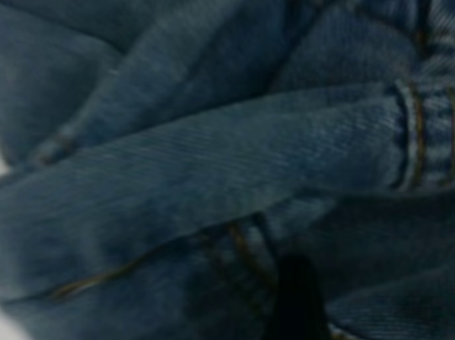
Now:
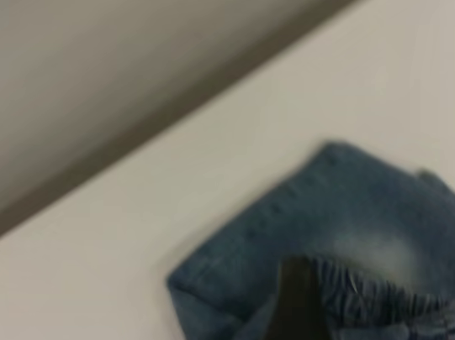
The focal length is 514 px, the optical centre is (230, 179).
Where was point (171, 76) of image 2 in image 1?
out of view
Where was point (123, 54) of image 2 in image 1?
out of view
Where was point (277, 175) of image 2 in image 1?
out of view
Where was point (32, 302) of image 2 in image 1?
out of view
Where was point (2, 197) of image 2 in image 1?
out of view
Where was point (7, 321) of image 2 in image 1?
out of view
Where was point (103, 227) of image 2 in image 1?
out of view
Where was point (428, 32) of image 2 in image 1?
out of view
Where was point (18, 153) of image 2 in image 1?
out of view
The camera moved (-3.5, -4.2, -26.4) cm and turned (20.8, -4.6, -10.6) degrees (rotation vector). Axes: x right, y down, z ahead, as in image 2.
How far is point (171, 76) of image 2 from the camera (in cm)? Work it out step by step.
Match in image 1: out of view, so can't triangulate
Depth by eye ≈ 50.5 cm
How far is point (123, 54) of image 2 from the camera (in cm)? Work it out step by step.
Match in image 1: out of view, so can't triangulate
Depth by eye ≈ 46.4 cm
